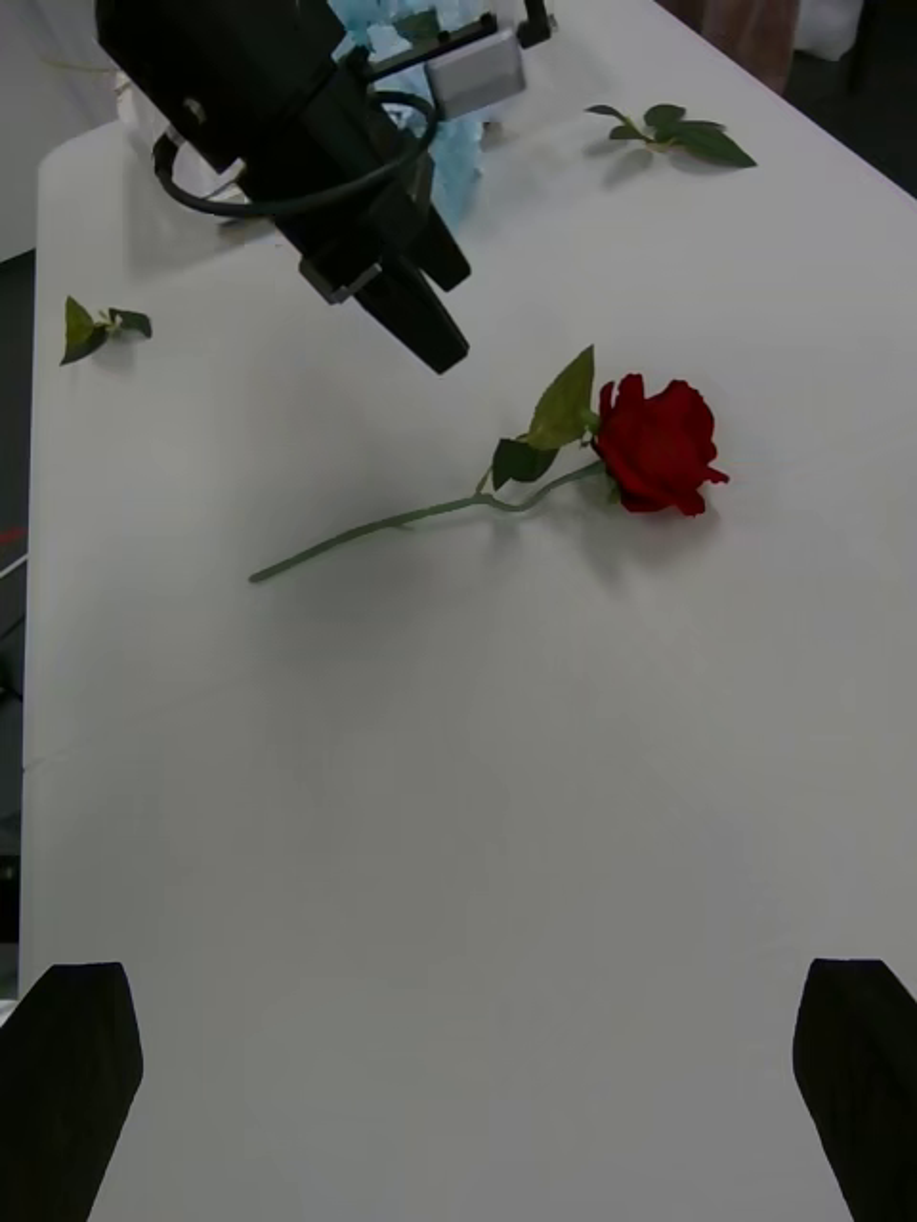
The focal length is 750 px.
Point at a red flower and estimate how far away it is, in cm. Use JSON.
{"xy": [660, 451], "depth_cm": 41.3}
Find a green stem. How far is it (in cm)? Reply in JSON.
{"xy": [314, 554], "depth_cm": 50.9}
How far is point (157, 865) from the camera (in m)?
0.421
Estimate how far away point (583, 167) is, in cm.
67.3
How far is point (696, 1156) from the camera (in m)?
0.302
